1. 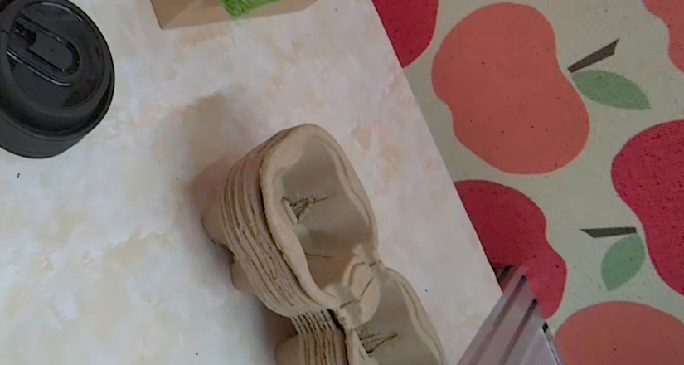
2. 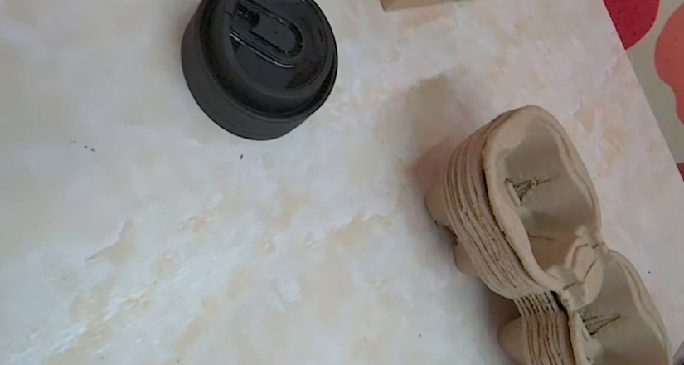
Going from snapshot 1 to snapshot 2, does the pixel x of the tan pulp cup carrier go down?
no
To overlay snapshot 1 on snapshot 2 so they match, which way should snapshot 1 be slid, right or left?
right
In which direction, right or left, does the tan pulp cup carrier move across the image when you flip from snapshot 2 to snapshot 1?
left
